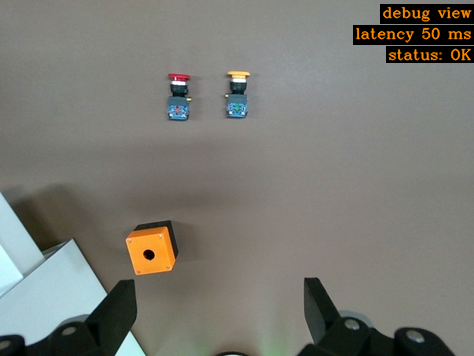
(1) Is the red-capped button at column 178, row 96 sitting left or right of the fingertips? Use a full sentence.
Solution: In the photo, the red-capped button at column 178, row 96 is found to the left of the gripper.
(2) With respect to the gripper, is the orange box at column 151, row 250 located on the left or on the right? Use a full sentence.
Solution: With respect to the fingers, the orange box at column 151, row 250 is located on the left.
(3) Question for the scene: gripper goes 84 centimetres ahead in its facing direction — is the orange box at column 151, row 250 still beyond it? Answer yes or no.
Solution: No
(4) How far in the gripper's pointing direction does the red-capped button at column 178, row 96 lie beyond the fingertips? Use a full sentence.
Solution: Ignoring sideways offset, the red-capped button at column 178, row 96 is ahead of the fingertips along the gripper's pointing direction by 35.8 centimetres.
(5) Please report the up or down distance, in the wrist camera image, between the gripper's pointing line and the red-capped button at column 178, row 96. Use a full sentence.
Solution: The gripper's vertical error to the red-capped button at column 178, row 96, expressed in its own frame, is 16.4 centimetres up.
